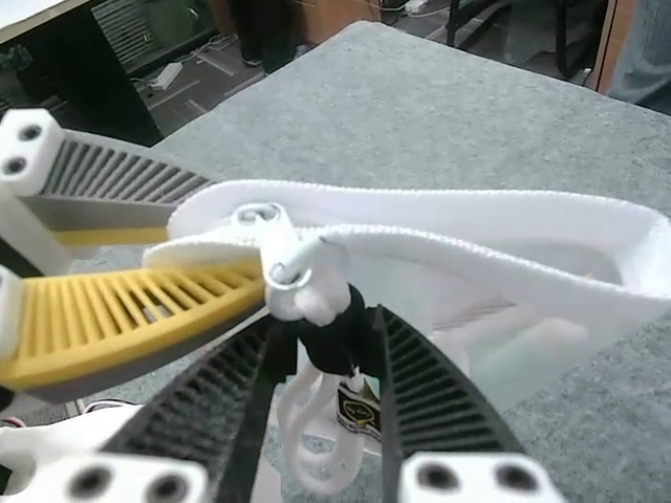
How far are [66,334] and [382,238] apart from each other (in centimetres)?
7.8

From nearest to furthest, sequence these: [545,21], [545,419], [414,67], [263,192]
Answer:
[263,192] → [545,419] → [414,67] → [545,21]

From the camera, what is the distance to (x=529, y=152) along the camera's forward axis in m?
0.466

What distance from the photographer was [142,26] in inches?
91.33

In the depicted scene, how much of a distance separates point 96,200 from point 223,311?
0.173 feet

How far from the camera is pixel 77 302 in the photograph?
0.385 feet

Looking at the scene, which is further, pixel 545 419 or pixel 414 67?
pixel 414 67

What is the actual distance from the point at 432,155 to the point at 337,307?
1.335 ft

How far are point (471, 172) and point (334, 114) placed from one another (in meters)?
0.197

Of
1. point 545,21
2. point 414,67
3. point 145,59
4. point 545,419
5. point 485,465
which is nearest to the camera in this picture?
point 485,465

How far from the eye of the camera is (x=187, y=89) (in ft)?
7.153

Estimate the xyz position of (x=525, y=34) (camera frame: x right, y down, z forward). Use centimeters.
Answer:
(70.0, -76.0, 171.0)

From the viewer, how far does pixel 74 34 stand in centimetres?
144.3

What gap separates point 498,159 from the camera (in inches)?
18.50

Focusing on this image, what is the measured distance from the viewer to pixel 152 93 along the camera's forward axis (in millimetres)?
2223

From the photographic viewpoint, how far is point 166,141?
63.5 centimetres

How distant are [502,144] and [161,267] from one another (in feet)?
1.415

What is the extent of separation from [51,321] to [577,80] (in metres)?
1.679

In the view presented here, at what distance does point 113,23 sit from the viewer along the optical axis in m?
2.246

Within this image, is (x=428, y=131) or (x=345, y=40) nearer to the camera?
(x=428, y=131)

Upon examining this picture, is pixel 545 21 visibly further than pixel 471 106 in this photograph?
Yes

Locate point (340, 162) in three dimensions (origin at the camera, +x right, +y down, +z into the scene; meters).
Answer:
(0.011, -0.092, 0.525)

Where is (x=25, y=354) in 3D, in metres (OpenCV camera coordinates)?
(-0.069, 0.025, 0.108)
